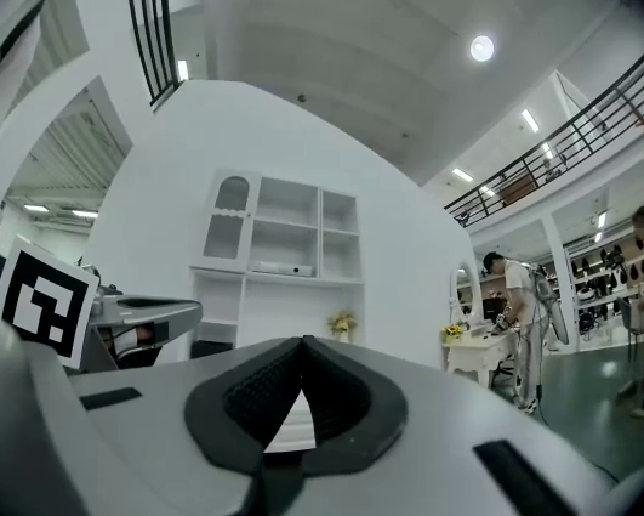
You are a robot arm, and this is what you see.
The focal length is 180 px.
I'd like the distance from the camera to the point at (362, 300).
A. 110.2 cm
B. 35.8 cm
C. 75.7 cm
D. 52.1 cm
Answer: A. 110.2 cm
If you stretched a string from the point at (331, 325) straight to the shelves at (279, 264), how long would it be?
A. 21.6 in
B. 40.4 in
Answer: A. 21.6 in
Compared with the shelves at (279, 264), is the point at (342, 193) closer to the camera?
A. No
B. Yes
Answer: A. No
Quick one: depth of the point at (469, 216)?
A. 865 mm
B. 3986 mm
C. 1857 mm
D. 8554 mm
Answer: B. 3986 mm
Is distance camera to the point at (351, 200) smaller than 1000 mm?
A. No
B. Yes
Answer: A. No
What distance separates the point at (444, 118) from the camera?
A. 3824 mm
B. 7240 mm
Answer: A. 3824 mm
